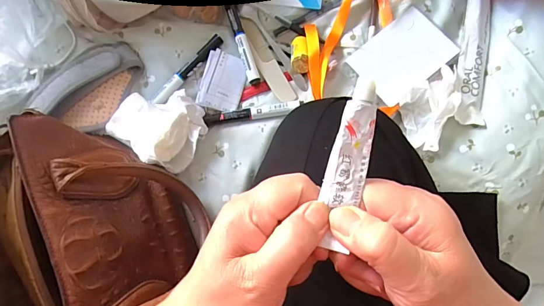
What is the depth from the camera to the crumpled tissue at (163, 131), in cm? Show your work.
Edges: (120, 103), (192, 160)
Actual span across the view ~ 11.3 cm
Apparent span = sqrt((192 - 120)**2 + (160 - 103)**2) = 92 px
Focal length ~ 370 px
Depth = focal length * actual span / apparent span = 370 * 11.3 / 92 = 45.4 cm
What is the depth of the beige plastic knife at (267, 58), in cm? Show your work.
Edges: (241, 19), (288, 101)
Actual span across the view ~ 13.0 cm
Apparent span = sqrt((288 - 241)**2 + (101 - 19)**2) = 95 px
Depth = focal length * actual span / apparent span = 370 * 13.0 / 95 = 50.6 cm
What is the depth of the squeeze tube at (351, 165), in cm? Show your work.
Edges: (367, 78), (327, 250)
Actual span across the view ~ 9.6 cm
Apparent span = sqrt((367 - 327)**2 + (250 - 78)**2) = 177 px
Depth = focal length * actual span / apparent span = 370 * 9.6 / 177 = 20.1 cm
